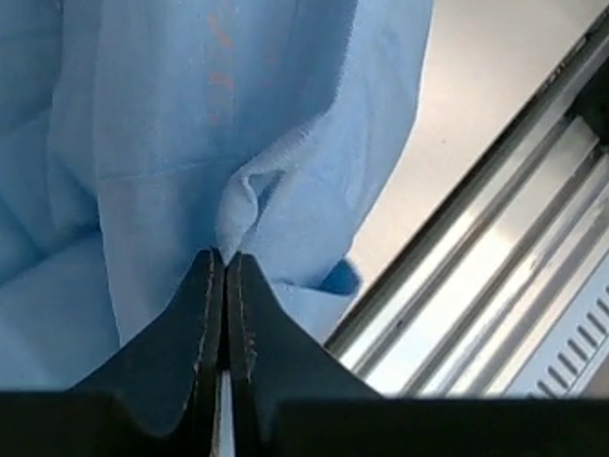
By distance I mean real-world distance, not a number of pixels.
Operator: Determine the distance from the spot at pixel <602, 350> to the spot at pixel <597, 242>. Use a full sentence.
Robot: A string stretched from the spot at pixel <602, 350> to the spot at pixel <597, 242> would measure 2.6 in.
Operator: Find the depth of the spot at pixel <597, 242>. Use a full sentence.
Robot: The spot at pixel <597, 242> has a depth from the camera of 18.3 in.
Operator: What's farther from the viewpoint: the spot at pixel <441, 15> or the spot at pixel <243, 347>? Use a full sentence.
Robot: Of the spot at pixel <441, 15> and the spot at pixel <243, 347>, the one sitting further away is the spot at pixel <441, 15>.
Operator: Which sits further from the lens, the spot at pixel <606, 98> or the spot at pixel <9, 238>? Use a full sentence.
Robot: Between the spot at pixel <9, 238> and the spot at pixel <606, 98>, the more distant from the lens is the spot at pixel <606, 98>.
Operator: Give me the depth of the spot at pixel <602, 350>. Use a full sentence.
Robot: The photo places the spot at pixel <602, 350> at a depth of 18.0 in.
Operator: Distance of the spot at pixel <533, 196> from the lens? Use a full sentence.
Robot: From the lens, the spot at pixel <533, 196> is about 17.9 in away.
